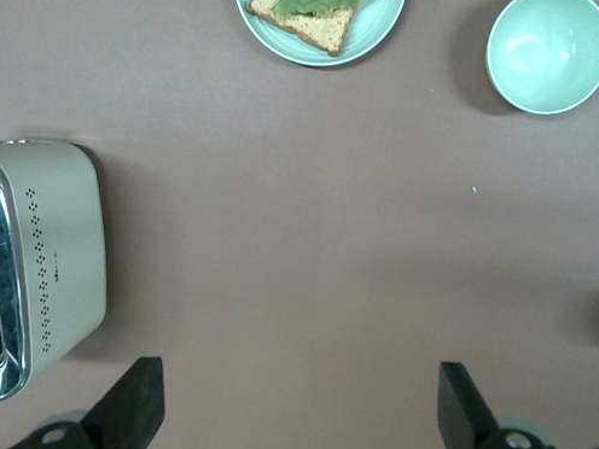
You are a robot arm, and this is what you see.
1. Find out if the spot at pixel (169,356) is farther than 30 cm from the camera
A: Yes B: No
A
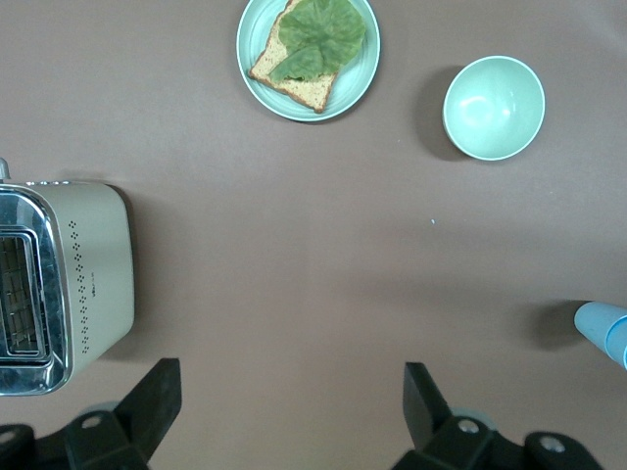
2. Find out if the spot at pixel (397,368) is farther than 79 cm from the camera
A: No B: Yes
A
